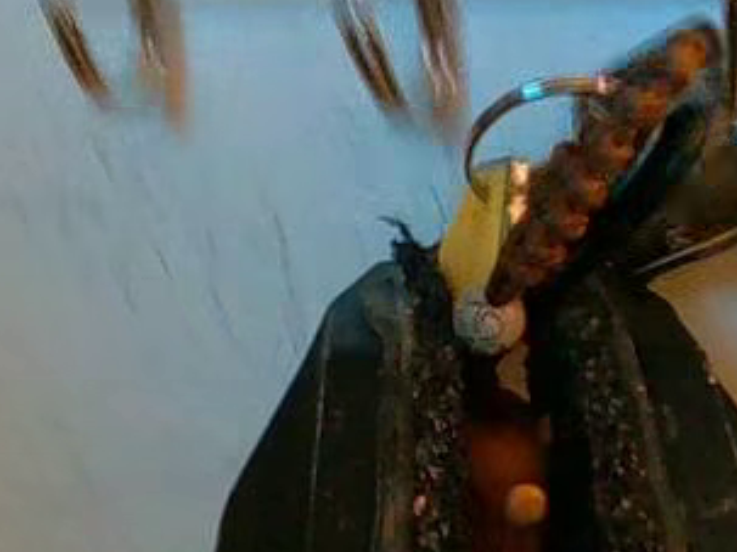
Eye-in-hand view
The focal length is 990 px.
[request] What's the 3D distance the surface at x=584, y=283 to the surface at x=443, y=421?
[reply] 0.9 in
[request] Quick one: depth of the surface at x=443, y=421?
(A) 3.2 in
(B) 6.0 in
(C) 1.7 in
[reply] A
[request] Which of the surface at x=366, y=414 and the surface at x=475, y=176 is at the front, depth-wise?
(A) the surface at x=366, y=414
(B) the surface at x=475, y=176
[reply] A
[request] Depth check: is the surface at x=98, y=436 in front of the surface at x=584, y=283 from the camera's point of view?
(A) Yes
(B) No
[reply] B
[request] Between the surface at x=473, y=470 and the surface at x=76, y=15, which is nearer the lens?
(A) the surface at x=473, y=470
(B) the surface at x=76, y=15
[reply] A
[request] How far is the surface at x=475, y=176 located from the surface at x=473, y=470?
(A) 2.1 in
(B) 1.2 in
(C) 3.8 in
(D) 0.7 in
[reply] B
